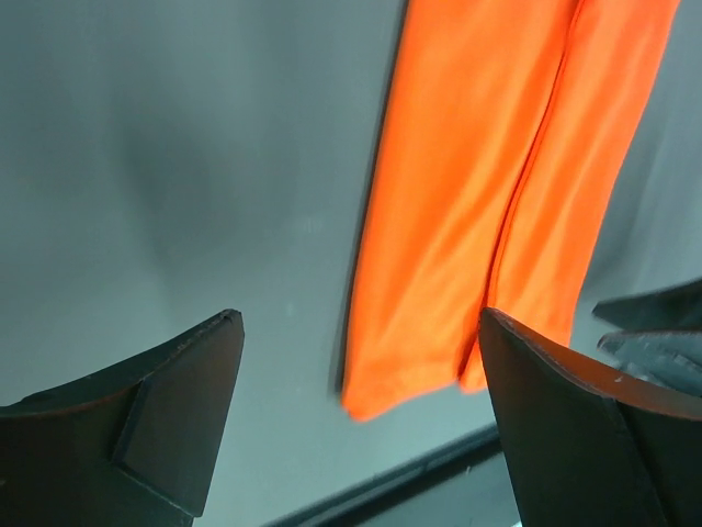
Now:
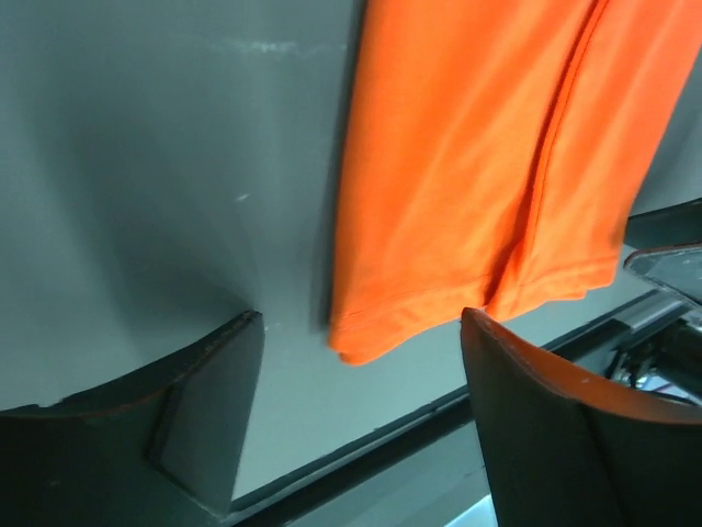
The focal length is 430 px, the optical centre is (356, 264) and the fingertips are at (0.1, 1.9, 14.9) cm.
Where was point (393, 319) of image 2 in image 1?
[389, 385]
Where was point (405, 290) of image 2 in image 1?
[399, 363]
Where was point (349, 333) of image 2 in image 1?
[357, 392]
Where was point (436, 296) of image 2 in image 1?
[420, 371]
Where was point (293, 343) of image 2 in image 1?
[312, 404]
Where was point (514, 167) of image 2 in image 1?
[474, 279]
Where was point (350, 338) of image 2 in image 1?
[358, 396]
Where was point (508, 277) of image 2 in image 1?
[473, 359]
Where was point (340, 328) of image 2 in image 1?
[350, 387]
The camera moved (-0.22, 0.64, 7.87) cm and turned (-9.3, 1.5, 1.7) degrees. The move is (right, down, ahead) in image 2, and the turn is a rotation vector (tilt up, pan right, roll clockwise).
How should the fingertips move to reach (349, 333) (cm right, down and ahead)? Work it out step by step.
Same point in image 1: (357, 392)
Lens distortion: small, but the parallax is too slight for a reliable depth
Estimated depth ≈ 16.4 cm
Right of the camera = (x − centre x) × depth ÷ focal length = (349 − 356) × 16.4 ÷ 430 = -0.3 cm
Down from the camera = (y − centre y) × depth ÷ focal length = (333 − 264) × 16.4 ÷ 430 = 2.6 cm
Offset = (right, down, depth) − fingertips = (-0.3, 2.6, 16.4) − (0.1, 1.9, 14.9) = (-0.4, 0.7, 1.5) cm
Would closing now pinch that exact spot? maybe
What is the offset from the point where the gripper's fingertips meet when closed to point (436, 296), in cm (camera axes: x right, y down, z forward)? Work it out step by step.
Same point in image 1: (420, 371)
Lens distortion: small
Corrected for the turn = (420, 371) rotated by (9.3, -1.5, -1.7) degrees = (409, 297)
Parallax in x = 409 − 436 = -27 px
Pixels from centre = 409 − 356 = 53 px
Depth = (focal length × move right − pixels from centre × move ahead) ÷ parallax = (430 × (-0.22) − 53 × 7.87) ÷ (-27) = (-94.6 − 417.11) ÷ (-27) = -511.71 ÷ (-27) = 19.0 cm
Right of the camera = (x − centre x) × depth ÷ focal length = (436 − 356) × 19.0 ÷ 430 = 3.5 cm
Down from the camera = (y − centre y) × depth ÷ focal length = (296 − 264) × 19.0 ÷ 430 = 1.4 cm
Offset = (right, down, depth) − fingertips = (3.5, 1.4, 19.0) − (0.1, 1.9, 14.9) = (3.4, -0.5, 4.1) cm
Would closing now pinch that exact spot? no
